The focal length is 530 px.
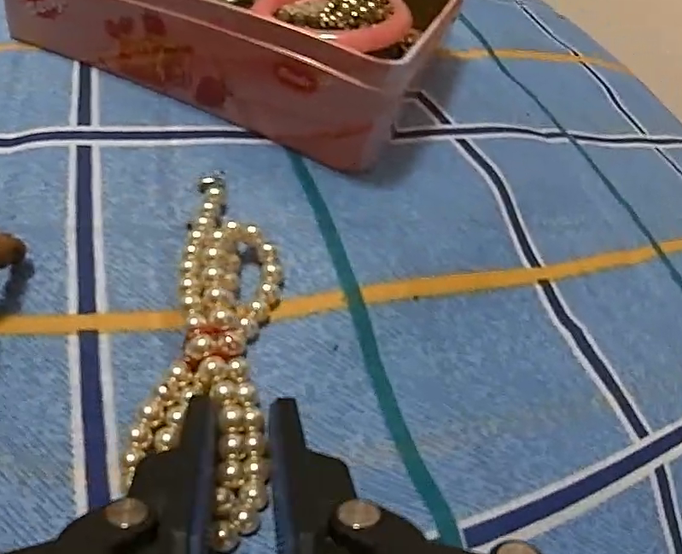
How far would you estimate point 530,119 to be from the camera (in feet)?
0.841

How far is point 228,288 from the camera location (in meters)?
0.145

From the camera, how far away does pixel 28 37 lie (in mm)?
199

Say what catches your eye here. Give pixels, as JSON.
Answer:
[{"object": "pearl necklace", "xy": [222, 348]}]

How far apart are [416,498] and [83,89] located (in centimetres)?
19.5

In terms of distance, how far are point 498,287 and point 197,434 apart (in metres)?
0.118

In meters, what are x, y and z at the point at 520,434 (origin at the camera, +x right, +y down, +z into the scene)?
(0.053, 0.044, 0.140)

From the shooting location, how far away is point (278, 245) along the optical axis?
0.164 metres

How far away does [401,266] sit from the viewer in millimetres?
171

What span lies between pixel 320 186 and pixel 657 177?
204mm

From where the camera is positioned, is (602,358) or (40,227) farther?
(602,358)

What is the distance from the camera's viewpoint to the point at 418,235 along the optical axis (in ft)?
0.596

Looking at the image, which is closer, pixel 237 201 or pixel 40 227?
pixel 40 227

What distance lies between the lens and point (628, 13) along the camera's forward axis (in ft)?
3.421

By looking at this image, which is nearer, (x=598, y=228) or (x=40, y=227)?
(x=40, y=227)

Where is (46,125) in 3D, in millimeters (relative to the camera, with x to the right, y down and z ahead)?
(-110, -59, 170)

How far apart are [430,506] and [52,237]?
132 mm

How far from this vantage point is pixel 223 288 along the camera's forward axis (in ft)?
0.472
